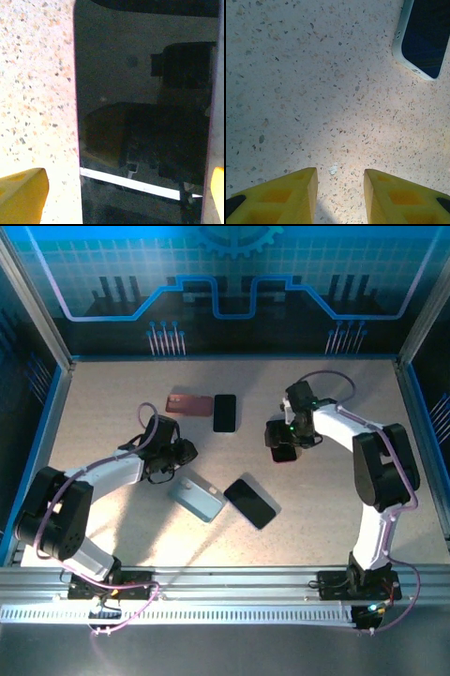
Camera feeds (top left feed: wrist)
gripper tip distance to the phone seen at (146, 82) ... 4.9 centimeters
